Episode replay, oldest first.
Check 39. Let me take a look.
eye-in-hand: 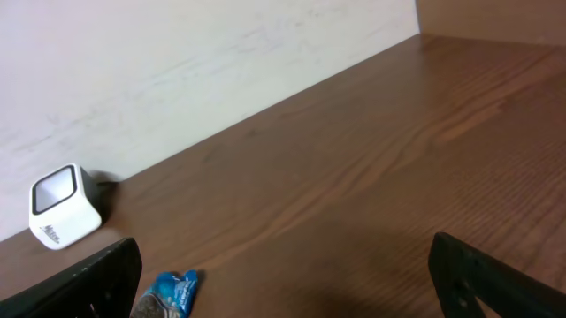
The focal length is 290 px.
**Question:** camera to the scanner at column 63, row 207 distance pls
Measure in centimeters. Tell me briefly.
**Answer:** Approximately 43.6 centimetres.

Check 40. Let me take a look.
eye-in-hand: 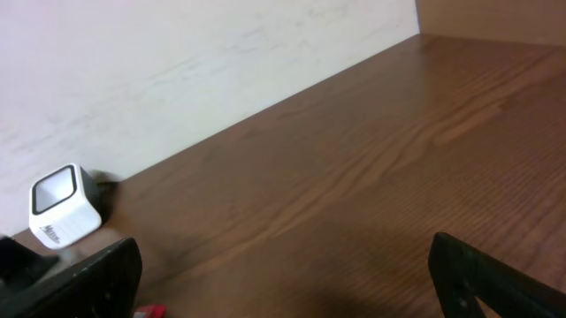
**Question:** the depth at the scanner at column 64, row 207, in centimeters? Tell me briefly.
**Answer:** The camera is 43.6 centimetres from the scanner at column 64, row 207.

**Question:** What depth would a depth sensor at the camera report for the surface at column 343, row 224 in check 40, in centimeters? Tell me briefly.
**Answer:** 29.7 centimetres from the camera.

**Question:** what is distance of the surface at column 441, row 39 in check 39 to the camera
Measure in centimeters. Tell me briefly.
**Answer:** That's 58.8 centimetres.

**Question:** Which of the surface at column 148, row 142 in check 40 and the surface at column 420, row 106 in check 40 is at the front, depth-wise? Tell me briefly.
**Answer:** The surface at column 420, row 106 in check 40 is closer.

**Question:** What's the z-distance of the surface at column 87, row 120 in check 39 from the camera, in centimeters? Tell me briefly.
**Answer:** Somewhere near 52.1 centimetres.

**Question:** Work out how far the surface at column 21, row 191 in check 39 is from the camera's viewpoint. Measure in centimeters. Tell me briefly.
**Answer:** 53.8 centimetres.

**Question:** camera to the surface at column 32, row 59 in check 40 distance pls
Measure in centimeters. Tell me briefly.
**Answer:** 45.9 centimetres or so.

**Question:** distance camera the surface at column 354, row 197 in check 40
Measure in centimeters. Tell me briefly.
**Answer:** 32.3 centimetres, roughly.

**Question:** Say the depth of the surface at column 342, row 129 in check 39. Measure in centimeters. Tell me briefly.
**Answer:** The surface at column 342, row 129 in check 39 sits about 44.6 centimetres away.

